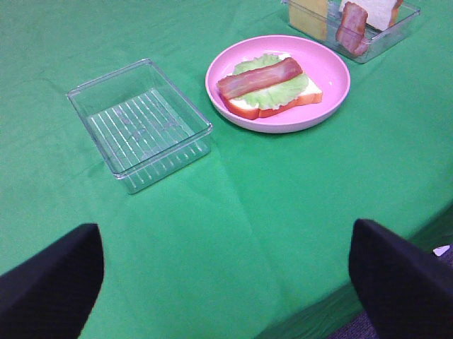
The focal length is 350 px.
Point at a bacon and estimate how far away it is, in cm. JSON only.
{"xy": [233, 86], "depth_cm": 51.3}
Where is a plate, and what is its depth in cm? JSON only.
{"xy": [321, 63], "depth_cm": 55.5}
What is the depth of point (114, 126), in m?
0.518
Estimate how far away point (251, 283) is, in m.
0.356
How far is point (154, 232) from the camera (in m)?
0.401
